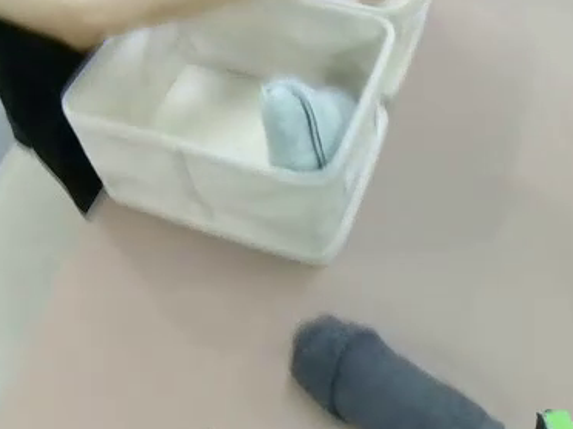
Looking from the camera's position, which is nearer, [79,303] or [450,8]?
[79,303]

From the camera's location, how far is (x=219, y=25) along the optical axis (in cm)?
63.3

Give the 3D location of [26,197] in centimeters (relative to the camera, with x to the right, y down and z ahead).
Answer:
(-85.2, -7.3, 170.9)

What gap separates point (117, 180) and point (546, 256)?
0.463 meters

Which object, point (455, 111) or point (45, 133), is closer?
point (455, 111)

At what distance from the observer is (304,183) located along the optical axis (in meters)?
0.451

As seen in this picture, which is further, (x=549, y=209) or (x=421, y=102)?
(x=421, y=102)

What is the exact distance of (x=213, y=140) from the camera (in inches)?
25.37

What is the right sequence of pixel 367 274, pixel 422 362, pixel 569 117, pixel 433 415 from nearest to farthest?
pixel 433 415, pixel 422 362, pixel 367 274, pixel 569 117

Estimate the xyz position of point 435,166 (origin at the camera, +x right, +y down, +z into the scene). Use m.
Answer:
(0.167, -0.056, 0.615)

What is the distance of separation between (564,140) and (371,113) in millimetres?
281

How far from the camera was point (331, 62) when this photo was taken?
2.034 ft

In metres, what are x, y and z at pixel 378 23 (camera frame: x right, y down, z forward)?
(0.091, -0.197, 0.546)

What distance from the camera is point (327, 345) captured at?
45.1 centimetres

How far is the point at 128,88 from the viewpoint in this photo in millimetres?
601

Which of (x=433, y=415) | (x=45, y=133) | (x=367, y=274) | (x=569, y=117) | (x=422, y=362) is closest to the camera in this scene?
(x=433, y=415)

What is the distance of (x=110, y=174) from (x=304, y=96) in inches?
9.80

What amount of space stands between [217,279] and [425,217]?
0.749 feet

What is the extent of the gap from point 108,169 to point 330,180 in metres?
0.245

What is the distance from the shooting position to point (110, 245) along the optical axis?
59.3cm

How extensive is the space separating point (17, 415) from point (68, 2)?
16.30 inches

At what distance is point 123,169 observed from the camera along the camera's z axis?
548mm

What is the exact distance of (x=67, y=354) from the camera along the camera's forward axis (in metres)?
0.535
